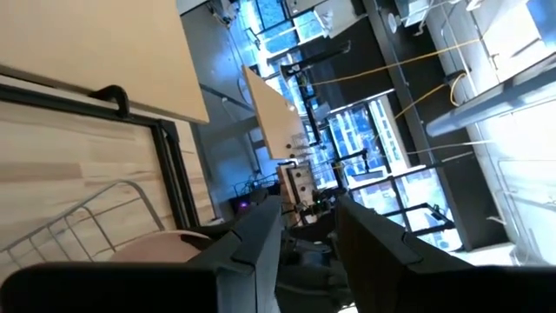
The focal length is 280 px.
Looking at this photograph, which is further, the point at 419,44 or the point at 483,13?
the point at 419,44

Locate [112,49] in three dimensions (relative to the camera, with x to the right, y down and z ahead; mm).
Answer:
(-422, -273, 697)

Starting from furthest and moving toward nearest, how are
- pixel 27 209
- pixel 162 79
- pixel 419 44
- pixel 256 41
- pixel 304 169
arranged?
pixel 256 41, pixel 419 44, pixel 304 169, pixel 162 79, pixel 27 209

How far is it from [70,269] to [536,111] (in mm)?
3483

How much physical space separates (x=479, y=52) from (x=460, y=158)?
4.805 feet

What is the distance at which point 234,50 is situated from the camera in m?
4.194

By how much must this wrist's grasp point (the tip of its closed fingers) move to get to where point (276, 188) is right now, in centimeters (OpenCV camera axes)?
(-4.6, 23.3, 232.4)

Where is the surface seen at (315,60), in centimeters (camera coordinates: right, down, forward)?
(46.2, -130.3, 371.6)

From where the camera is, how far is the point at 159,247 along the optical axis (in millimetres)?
380

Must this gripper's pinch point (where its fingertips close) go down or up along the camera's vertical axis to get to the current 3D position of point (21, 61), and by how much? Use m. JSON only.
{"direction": "up", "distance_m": 0.186}

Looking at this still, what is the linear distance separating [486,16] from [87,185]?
341.9 cm

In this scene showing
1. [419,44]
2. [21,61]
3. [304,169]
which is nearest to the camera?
[21,61]

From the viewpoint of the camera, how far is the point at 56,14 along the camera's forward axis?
1.885ft

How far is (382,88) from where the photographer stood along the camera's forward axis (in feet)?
12.812

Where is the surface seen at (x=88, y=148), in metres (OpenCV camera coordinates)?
(-0.366, -0.020, 0.529)

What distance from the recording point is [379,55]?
3.905 meters

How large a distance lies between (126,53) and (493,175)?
4.350 meters

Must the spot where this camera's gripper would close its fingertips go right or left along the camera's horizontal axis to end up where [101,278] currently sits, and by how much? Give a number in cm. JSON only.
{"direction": "left", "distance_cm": 3.3}

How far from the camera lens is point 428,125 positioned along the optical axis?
374.5 centimetres

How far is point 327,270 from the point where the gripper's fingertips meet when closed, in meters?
0.209

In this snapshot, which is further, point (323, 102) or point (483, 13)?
point (323, 102)

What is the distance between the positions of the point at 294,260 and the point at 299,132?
2994 mm

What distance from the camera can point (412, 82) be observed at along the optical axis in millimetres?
3823

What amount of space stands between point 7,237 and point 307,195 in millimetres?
2208

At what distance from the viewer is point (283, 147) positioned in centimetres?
238.4

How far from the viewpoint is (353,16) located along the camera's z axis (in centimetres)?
369.9

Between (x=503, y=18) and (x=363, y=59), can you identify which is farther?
(x=363, y=59)
